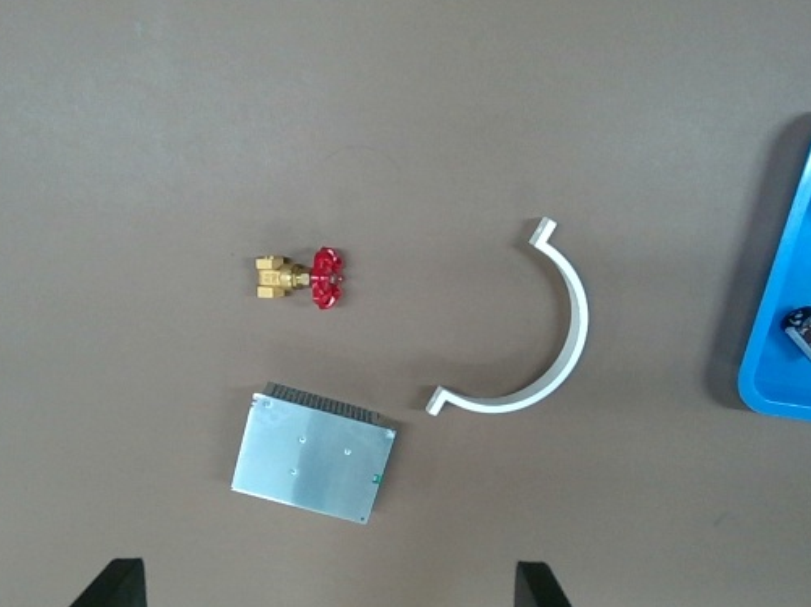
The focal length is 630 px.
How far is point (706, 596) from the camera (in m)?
0.644
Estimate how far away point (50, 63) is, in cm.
51.4
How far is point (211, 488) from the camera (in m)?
0.615
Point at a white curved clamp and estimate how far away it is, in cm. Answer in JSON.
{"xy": [549, 382], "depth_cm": 55.8}
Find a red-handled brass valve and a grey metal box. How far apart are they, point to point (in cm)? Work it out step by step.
Red-handled brass valve: at (279, 277), depth ≈ 53.4 cm
Grey metal box: at (316, 452), depth ≈ 56.1 cm
Offset in the image plane ≈ 15.5 cm
Depth offset = 56.1 − 53.4 = 2.7 cm
Total distance = √(offset in the image plane² + depth offset²) = √(15.5² + 2.7²) = 15.7 cm
